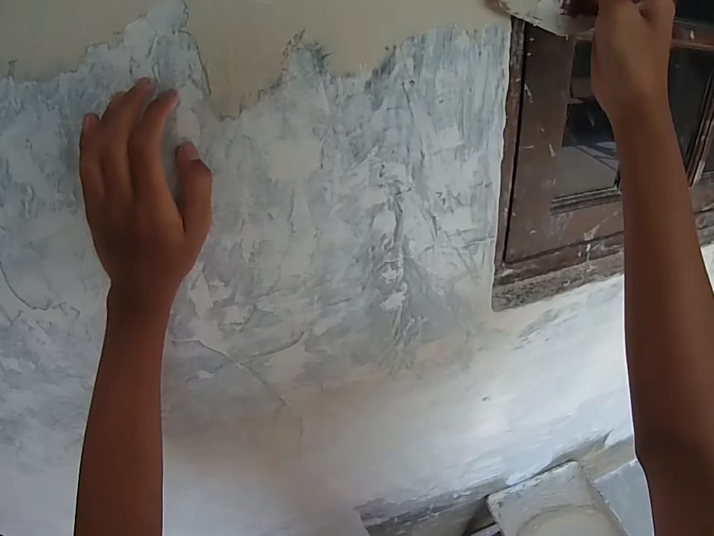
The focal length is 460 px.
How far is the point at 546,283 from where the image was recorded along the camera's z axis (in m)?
0.524

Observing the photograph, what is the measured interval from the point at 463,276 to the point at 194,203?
0.273m

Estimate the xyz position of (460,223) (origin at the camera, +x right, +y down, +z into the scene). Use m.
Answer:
(0.092, -0.041, 0.406)

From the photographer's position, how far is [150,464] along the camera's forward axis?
0.302m

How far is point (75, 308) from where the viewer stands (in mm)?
343

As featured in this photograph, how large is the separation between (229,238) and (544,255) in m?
0.358

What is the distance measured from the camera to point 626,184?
27.6 cm

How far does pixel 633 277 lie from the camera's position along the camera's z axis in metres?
0.279

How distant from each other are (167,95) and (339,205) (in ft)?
0.529

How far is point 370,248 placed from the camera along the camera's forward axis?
1.305ft

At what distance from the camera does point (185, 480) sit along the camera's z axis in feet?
1.857

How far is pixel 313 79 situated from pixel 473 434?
24.85 inches

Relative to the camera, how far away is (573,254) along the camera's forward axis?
0.522 meters

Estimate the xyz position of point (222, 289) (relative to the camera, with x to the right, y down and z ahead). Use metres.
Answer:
(-0.115, 0.017, 0.381)

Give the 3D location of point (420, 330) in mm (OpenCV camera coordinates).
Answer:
(68, 67, 483)

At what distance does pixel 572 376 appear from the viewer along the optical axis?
67.8 cm
